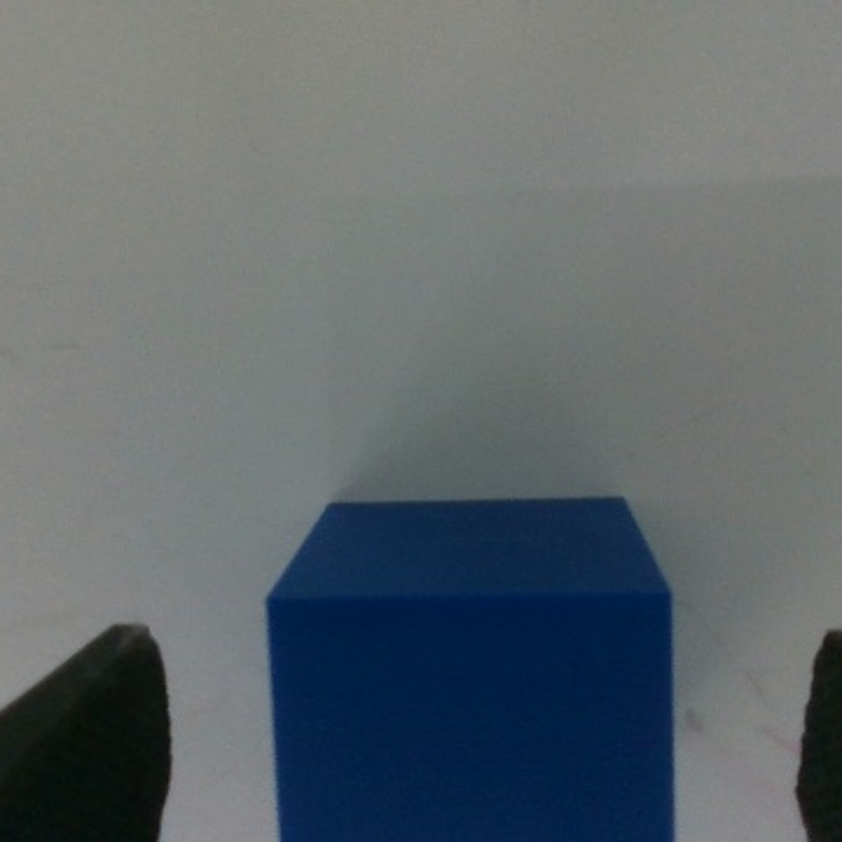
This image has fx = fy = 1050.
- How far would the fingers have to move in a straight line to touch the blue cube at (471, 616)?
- 15 millimeters
